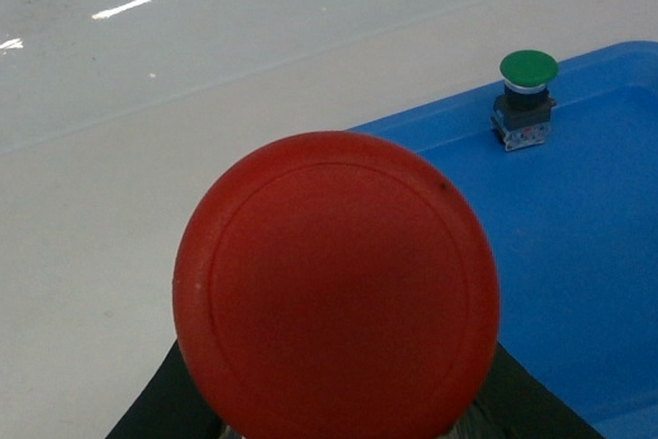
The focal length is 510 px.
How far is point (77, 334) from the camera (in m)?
0.392
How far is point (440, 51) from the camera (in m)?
0.524
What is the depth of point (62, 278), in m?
0.433
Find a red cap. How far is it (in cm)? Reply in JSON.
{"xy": [336, 279], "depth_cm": 6.0}
